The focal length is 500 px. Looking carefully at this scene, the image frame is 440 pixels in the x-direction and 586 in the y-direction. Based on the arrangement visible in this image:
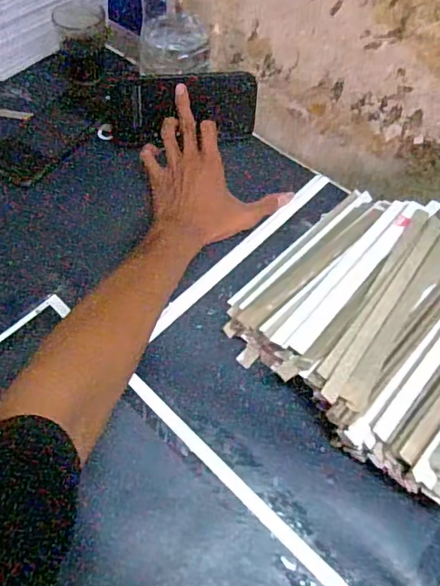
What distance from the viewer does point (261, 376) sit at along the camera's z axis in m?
0.458

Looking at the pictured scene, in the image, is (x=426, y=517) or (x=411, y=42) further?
(x=411, y=42)

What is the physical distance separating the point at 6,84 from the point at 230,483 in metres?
0.554

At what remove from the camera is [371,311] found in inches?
17.57

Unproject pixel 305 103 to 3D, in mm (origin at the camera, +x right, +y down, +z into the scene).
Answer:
(107, -239, 623)

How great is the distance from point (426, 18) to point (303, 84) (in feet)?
0.529

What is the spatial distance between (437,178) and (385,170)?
0.059m

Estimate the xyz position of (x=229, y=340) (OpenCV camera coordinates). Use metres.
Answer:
(0.007, 0.041, 0.472)

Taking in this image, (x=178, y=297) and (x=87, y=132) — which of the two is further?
(x=87, y=132)

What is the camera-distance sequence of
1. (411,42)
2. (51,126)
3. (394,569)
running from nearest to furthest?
(394,569) < (411,42) < (51,126)

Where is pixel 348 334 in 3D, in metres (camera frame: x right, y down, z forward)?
(0.102, 0.031, 0.432)

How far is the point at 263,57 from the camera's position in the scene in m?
0.612

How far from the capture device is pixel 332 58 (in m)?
0.559

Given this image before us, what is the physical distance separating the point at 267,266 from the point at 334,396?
15.7 centimetres

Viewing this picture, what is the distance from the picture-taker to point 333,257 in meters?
0.498

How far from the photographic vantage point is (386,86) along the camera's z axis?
1.794 feet

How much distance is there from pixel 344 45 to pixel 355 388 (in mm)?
367

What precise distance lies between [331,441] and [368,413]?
4.3 centimetres

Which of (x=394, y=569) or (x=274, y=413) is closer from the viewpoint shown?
(x=394, y=569)

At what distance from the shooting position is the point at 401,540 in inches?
15.88

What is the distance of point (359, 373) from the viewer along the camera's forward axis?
417mm

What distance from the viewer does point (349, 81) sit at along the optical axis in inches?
22.31

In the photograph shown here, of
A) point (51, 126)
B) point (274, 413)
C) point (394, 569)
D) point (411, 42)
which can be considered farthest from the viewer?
point (51, 126)
